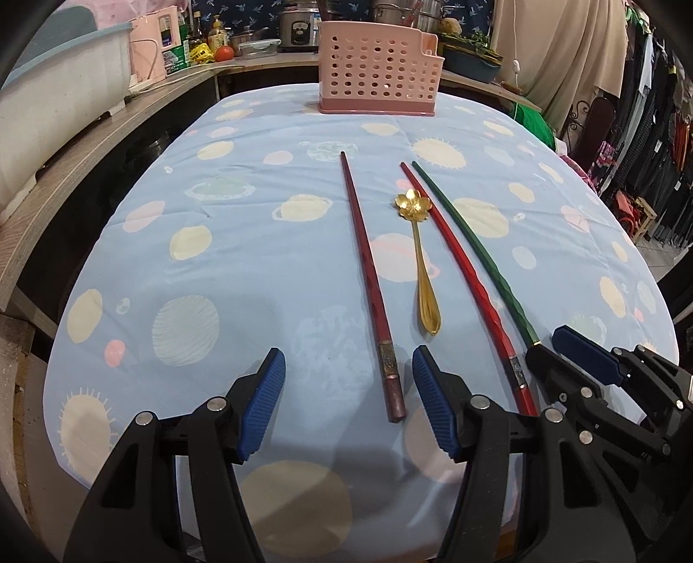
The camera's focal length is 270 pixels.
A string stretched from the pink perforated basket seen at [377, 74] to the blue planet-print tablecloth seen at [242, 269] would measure 33.3 centimetres.
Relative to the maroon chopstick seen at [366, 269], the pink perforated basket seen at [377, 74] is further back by 13.0 centimetres.
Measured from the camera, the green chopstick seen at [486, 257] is 17.0 centimetres away.
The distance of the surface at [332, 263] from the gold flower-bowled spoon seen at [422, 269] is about 5.7 centimetres.
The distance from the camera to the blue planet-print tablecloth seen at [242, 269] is 15.9 centimetres.
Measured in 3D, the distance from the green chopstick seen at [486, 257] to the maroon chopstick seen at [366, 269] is 8.8 centimetres.
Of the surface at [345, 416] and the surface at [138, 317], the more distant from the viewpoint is the surface at [138, 317].
